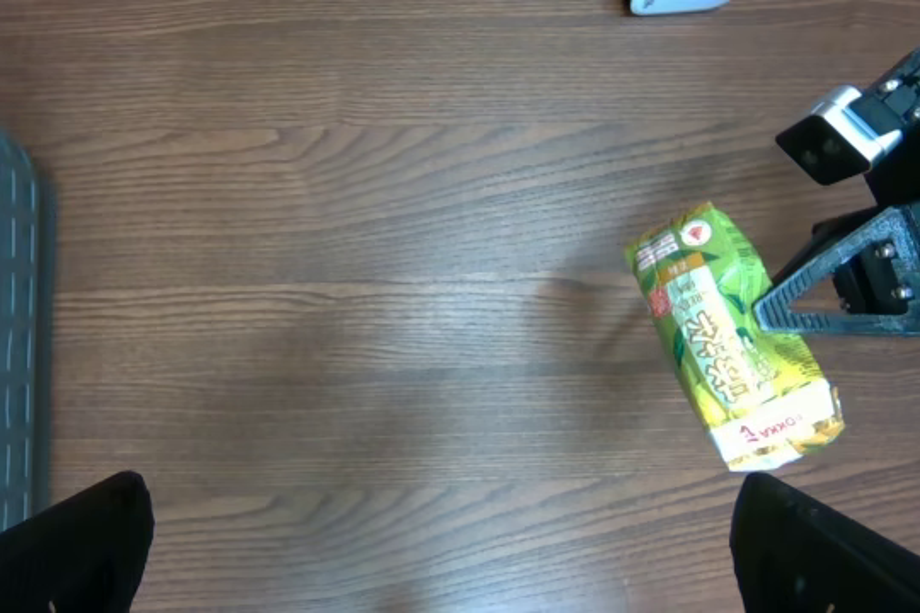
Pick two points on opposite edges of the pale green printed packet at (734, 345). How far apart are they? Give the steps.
Real size ≈ 12.9 cm
Edges: (667, 226), (797, 457)
Size in the image = √((797 - 667)² + (457 - 226)²) = 265 px
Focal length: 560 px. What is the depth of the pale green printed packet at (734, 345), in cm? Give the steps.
Distance from the camera = focal length × real size / size in the image = 560 × 12.9 / 265 = 27.3 cm
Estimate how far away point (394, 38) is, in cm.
44.4
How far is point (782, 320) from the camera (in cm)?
27.0
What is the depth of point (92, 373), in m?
0.42
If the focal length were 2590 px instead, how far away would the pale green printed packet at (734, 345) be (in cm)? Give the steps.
Distance from the camera = focal length × real size / size in the image = 2590 × 12.9 / 265 = 126.1 cm
